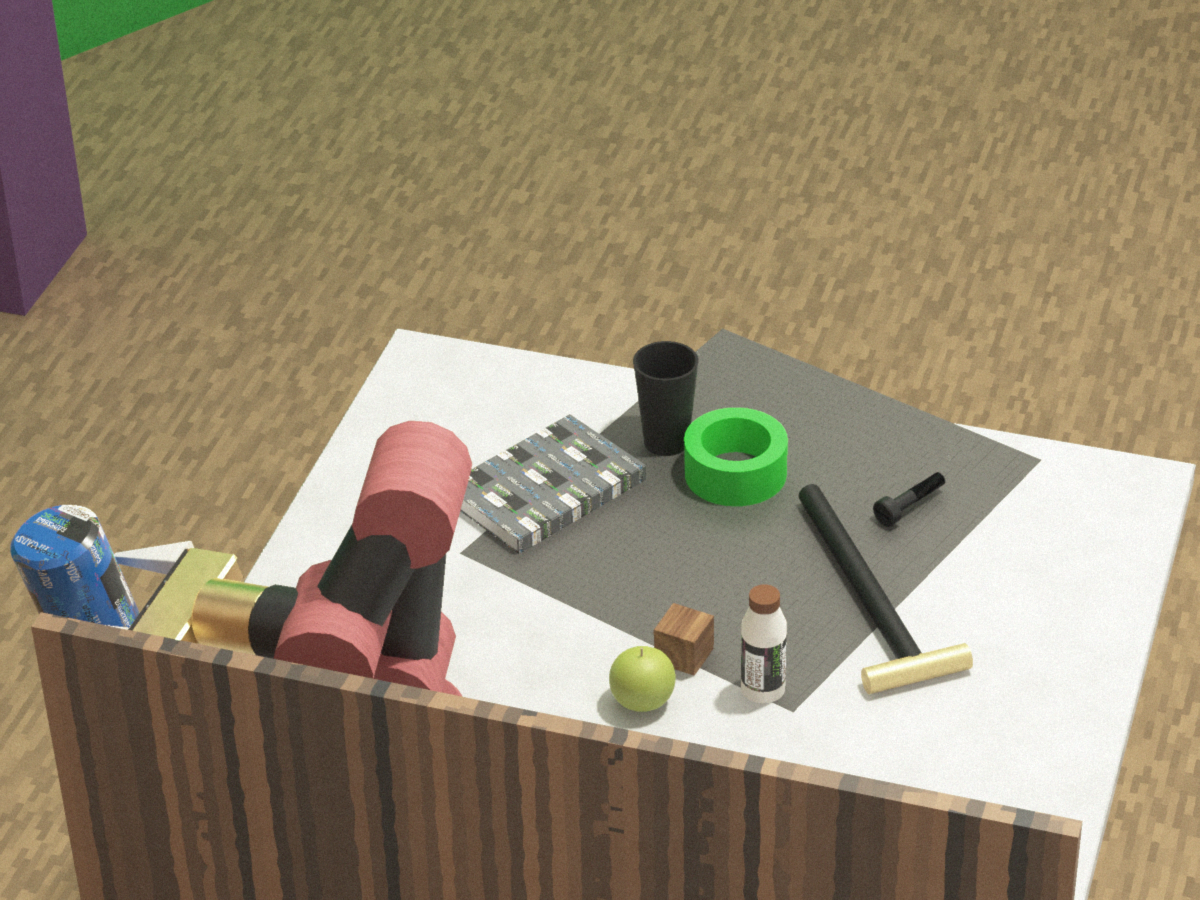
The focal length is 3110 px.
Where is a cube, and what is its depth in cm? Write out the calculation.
Pixel: (685, 637)
Edge pixels: (674, 668), (693, 609)
Apparent size = √((693 − 674)² + (668 − 609)²) = 62 px
Physical size ≈ 6.3 cm
Depth = focal length × physical size / apparent size = 3110 × 6.3 / 62 = 316.0 cm
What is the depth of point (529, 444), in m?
3.385
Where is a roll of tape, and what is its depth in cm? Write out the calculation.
Pixel: (735, 475)
Edge pixels: (685, 457), (786, 457)
Apparent size = 786 − 685 = 101 px
Physical size ≈ 10.8 cm
Depth = focal length × physical size / apparent size = 3110 × 10.8 / 101 = 332.6 cm
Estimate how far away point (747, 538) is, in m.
3.284
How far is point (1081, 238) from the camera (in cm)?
518.1
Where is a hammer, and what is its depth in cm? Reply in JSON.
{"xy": [880, 609], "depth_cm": 315.5}
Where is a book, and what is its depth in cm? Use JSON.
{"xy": [548, 483], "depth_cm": 333.1}
